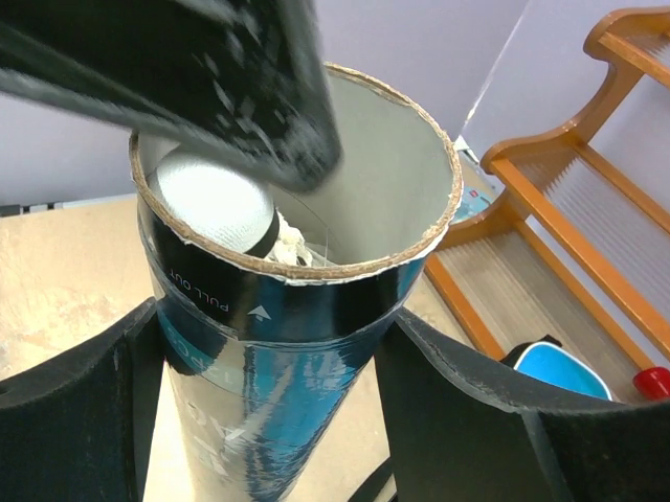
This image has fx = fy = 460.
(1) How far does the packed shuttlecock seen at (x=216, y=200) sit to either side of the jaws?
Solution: Left by 0.010 meters.
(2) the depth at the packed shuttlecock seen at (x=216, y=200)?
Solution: 0.091 meters.
